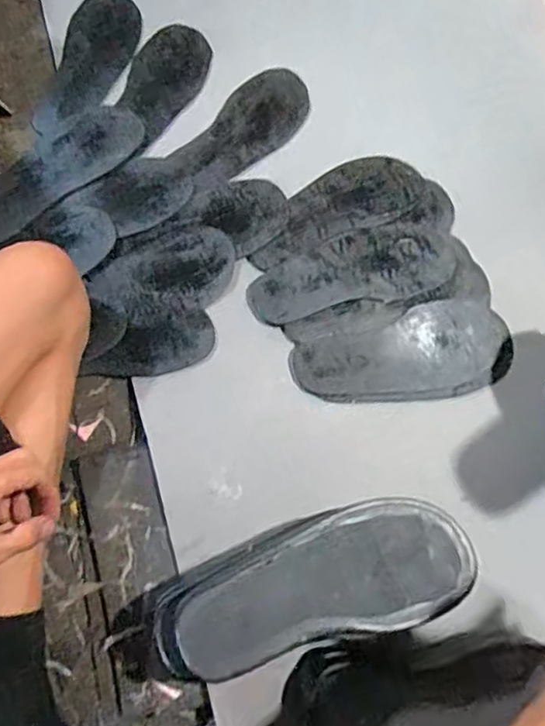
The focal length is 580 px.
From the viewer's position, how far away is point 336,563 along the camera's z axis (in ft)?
1.68

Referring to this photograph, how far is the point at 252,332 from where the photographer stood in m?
0.67

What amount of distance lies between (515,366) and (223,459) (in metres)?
0.36

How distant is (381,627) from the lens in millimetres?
506

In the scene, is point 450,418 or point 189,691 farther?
point 450,418

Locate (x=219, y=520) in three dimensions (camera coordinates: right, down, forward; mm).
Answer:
(-57, 154, 594)

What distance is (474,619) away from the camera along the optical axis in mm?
618

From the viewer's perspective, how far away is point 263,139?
0.74 meters

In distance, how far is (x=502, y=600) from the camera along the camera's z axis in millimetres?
629

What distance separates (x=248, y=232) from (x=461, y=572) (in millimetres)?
421

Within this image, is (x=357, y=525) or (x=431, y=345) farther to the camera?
(x=431, y=345)

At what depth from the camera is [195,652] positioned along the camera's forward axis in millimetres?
473

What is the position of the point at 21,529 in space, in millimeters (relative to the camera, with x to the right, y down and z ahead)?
(-205, 134, 461)

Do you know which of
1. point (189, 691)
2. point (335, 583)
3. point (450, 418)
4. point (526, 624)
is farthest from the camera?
point (450, 418)

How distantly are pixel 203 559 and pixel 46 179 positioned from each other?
49.2 centimetres

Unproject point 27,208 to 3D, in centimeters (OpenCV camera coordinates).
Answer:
(-30.7, -19.4, 67.6)

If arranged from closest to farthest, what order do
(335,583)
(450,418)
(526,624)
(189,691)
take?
(335,583)
(189,691)
(526,624)
(450,418)

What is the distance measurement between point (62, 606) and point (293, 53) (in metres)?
0.86

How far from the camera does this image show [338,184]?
74.6cm

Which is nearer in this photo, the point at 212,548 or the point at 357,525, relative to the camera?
the point at 357,525

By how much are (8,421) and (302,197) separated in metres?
0.44

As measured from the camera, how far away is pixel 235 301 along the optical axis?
0.68m

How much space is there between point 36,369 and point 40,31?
517 millimetres
